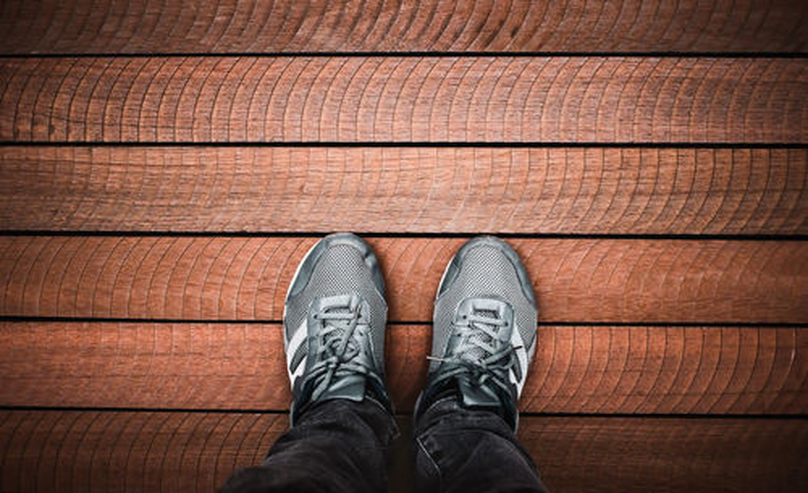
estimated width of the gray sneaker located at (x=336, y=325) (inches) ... 4.2
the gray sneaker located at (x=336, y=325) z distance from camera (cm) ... 73.6
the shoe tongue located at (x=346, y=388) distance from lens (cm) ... 69.7
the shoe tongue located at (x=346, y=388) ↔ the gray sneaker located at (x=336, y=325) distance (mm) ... 73
